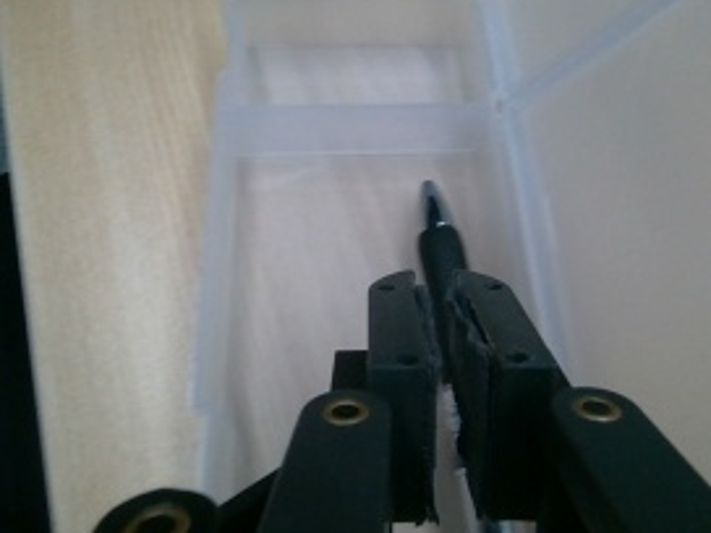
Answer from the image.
Looking at this photo, what's the depth of pixel <317, 458> (millimeters)? No need to be exact. Tell me briefly.
Roughly 61 mm.
Depth estimate for pixel <77, 233>, please. (Unit: millimeters) No need to be exact. Tell me briefly.
150 mm or so.
distance from camera to pixel <537, 212> (millimeters)? No need to be exact. Tell me briefly.
Its depth is about 165 mm.
Which is closest to the camera between pixel <171, 340> and pixel <602, 421>? Tell me briefly.
The nearer one is pixel <602, 421>.
So how far away from us is pixel <236, 58> in this picture (millimeters)? No need to be exact. Tell me briefly.
About 177 mm.
Checking: how far is pixel <401, 197> from my camera right now (millimeters)? No need to be exact. Tell me briefly.
159 mm, roughly.
